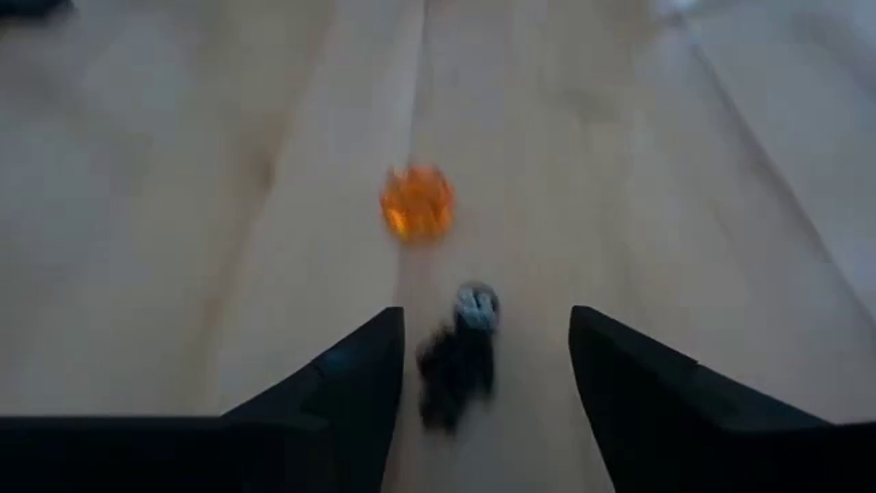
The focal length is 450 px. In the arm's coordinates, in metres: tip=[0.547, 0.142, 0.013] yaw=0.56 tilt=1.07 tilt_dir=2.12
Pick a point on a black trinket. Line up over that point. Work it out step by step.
Black trinket: pixel (459, 352)
Going straight down, the gripper lands at: (479, 343)
Offset right in the image ≈ -0.005 m
Offset up in the image ≈ -0.003 m
Image right, in the arm's axes = (cos(yaw), sin(yaw)) = (cos(0.56), sin(0.56)) = (0.847, 0.531)
Image up, in the arm's axes = (-sin(yaw), cos(yaw)) = (-0.531, 0.847)
Move = offset right * image right + offset up * image up = -0.005 * (0.847, 0.531) + (-0.003) * (-0.531, 0.847) = (-0.003, -0.005) m
Target = tip + move = (0.547, 0.142) + (-0.003, -0.005) = (0.544, 0.137) m
Distance to move = sqrt((-0.003)^2 + (-0.005)^2) = 0.006 m
Lined up before the move (within 0.02 m)? 0.006 < 0.02, so yes
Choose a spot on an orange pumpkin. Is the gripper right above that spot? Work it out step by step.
Orange pumpkin: pixel (416, 203)
Going straight down, the gripper lands at: (479, 343)
Offset right in the image ≈ -0.017 m
Offset up in the image ≈ 0.048 m
Image right, in the arm's axes = (cos(yaw), sin(yaw)) = (cos(0.56), sin(0.56)) = (0.847, 0.531)
Image up, in the arm's axes = (-sin(yaw), cos(yaw)) = (-0.531, 0.847)
Move = offset right * image right + offset up * image up = -0.017 * (0.847, 0.531) + 0.048 * (-0.531, 0.847) = (-0.040, 0.032) m
Target = tip + move = (0.547, 0.142) + (-0.040, 0.032) = (0.507, 0.174) m
Distance to move = sqrt((-0.040)^2 + 0.032^2) = 0.051 m
Lined up (within 0.02 m)? 0.051 >= 0.02, so no
